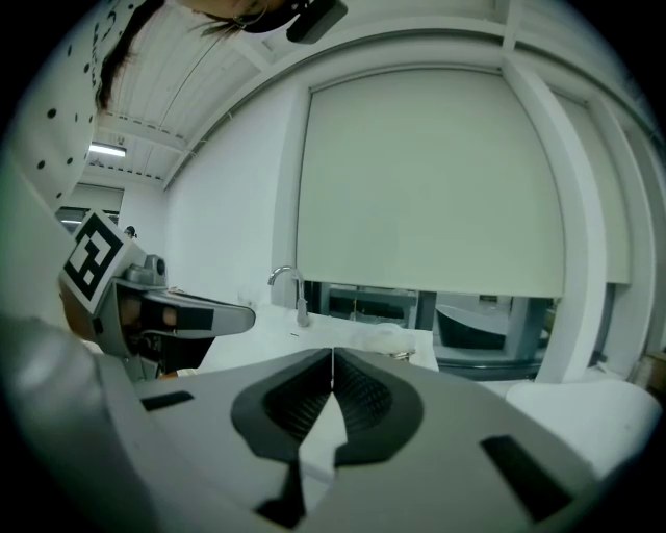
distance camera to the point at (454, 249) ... 61.1 centimeters
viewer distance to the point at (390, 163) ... 71.5 centimeters
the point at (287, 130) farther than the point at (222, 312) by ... 67.5 centimeters
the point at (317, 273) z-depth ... 89.6 centimeters
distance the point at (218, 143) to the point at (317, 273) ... 186.5 centimeters
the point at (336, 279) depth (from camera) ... 84.8 centimeters
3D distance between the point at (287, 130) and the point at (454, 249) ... 117.9 centimeters
